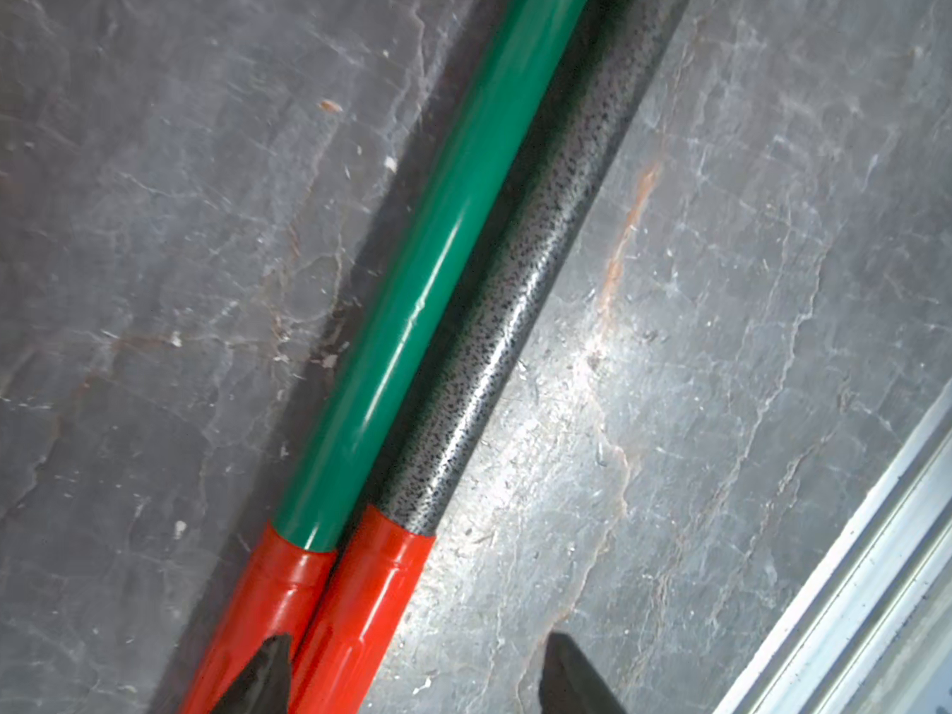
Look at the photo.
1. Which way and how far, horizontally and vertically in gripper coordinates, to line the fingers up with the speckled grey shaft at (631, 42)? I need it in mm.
Right 64mm, then up 114mm.
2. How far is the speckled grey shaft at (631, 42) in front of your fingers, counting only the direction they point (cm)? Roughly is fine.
Approximately 10cm.
